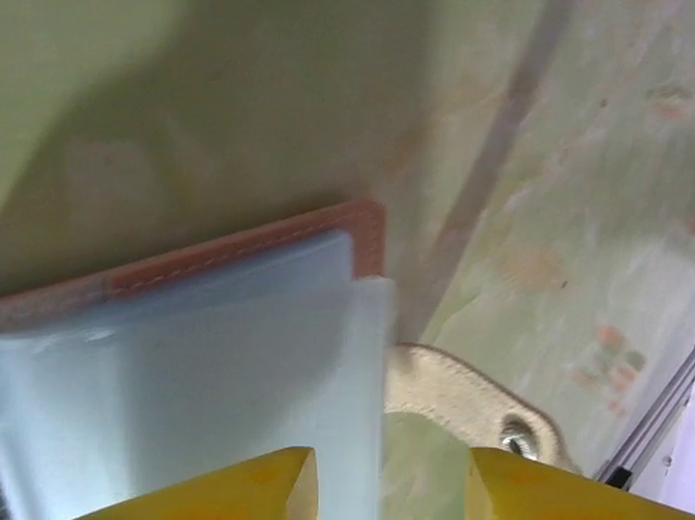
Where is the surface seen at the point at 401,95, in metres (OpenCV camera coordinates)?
(0.012, -0.036, 0.122)

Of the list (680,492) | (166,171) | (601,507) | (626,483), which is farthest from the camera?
(680,492)

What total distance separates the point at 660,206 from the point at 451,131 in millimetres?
213

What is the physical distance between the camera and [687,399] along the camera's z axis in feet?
1.916

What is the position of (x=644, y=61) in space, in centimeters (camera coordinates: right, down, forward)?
(12.0, -8.0, 21.7)

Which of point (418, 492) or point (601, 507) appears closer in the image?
point (601, 507)

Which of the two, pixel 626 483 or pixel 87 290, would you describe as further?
pixel 626 483

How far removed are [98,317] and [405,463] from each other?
4.66 inches

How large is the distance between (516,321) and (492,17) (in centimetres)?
10.9

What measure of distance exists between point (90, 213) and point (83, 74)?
0.019 meters

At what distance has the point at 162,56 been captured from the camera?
3.29 inches

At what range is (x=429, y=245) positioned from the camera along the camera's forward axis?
0.147 meters

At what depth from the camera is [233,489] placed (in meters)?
0.076

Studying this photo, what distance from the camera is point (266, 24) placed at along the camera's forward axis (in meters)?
0.094

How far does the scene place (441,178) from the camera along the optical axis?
14.2 centimetres

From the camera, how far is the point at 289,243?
0.109m

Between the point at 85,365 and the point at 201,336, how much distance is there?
1.9 centimetres

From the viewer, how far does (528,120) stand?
164 mm

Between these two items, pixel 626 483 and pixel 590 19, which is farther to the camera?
pixel 626 483

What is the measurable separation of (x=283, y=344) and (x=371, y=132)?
4.8 centimetres

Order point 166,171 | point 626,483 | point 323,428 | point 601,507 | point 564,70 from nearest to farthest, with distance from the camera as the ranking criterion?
1. point 601,507
2. point 166,171
3. point 323,428
4. point 564,70
5. point 626,483

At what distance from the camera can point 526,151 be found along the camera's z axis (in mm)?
169

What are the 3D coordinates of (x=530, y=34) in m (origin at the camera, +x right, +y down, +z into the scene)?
(0.051, -0.062, 0.152)
